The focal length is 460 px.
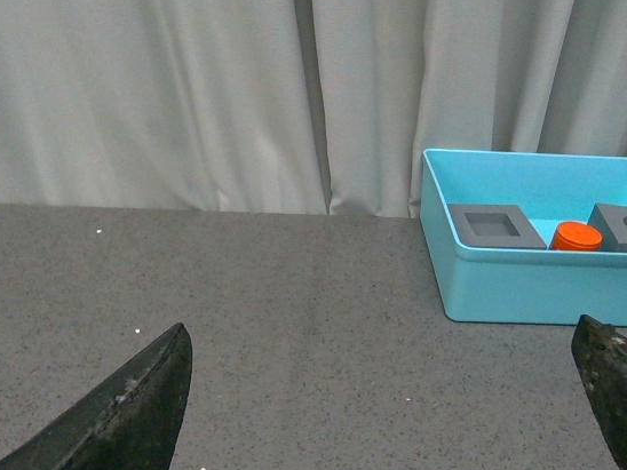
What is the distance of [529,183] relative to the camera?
2.085ft

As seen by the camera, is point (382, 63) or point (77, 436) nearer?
point (77, 436)

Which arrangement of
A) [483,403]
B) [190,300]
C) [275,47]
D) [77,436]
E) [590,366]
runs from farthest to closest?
[275,47] → [190,300] → [483,403] → [590,366] → [77,436]

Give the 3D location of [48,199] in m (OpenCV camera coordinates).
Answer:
(-0.392, -0.052, 0.693)

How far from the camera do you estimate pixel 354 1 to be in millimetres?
514

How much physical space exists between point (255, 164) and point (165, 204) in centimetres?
15.1

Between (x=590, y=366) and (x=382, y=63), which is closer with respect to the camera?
(x=590, y=366)

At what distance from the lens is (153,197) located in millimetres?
679

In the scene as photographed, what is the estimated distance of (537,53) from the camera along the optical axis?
0.547m

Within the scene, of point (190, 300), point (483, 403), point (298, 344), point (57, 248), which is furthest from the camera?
point (57, 248)

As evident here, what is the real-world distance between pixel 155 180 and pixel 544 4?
21.37 inches

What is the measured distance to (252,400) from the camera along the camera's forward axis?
39.9 centimetres

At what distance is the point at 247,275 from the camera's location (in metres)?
0.554

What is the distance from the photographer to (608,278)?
43.1 cm

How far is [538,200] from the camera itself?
25.51 inches

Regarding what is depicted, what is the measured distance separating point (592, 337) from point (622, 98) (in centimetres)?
64.9

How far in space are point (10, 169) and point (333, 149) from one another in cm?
46.3

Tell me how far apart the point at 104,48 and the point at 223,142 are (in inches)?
6.94

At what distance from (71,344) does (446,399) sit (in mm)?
365

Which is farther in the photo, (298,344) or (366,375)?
(298,344)

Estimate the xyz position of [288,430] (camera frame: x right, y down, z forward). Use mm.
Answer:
(-20, 162, 373)

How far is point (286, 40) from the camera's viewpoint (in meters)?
0.548

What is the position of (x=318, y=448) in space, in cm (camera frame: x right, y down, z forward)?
(0.4, 17.1, 35.8)
